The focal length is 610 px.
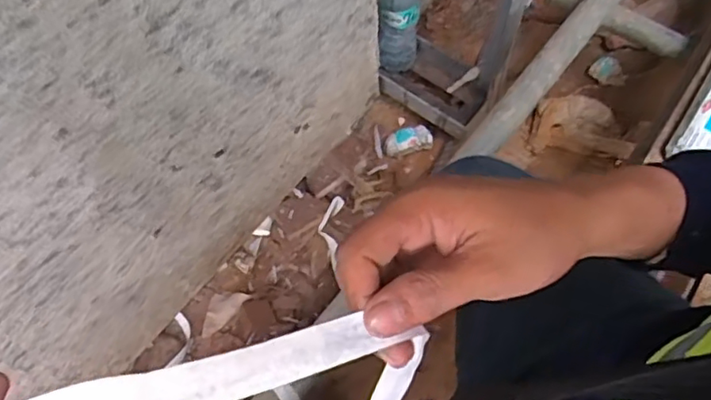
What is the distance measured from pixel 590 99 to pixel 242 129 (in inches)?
31.01

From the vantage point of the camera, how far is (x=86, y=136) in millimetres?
622

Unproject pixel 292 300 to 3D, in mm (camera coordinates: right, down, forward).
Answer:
(-118, 187, 1161)

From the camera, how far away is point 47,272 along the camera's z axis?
0.711 m

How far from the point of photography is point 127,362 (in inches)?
40.61

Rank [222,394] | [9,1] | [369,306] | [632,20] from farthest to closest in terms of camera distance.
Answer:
1. [632,20]
2. [9,1]
3. [369,306]
4. [222,394]

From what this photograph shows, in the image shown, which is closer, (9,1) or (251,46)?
(9,1)

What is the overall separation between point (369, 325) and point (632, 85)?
1228mm

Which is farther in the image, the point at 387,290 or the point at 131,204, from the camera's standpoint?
the point at 131,204

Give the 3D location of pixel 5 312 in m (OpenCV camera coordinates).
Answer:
(-0.394, 0.125, 0.694)

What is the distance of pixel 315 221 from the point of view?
1.149 meters

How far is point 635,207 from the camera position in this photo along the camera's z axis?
317 millimetres

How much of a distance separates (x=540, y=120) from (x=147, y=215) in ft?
2.726

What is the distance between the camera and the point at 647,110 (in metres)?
1.271

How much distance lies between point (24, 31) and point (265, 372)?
0.395 metres

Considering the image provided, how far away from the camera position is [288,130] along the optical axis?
39.01 inches

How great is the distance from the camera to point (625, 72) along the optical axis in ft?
4.316

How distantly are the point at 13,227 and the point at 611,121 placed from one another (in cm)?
111.4

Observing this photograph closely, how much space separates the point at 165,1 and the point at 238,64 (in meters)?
0.175

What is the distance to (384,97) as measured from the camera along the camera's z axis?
1.294m

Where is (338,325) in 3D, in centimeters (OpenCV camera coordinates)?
(-0.7, 5.5, 27.6)

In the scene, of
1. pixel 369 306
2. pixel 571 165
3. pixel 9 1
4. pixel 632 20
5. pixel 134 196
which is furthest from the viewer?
pixel 571 165

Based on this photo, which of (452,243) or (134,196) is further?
(134,196)
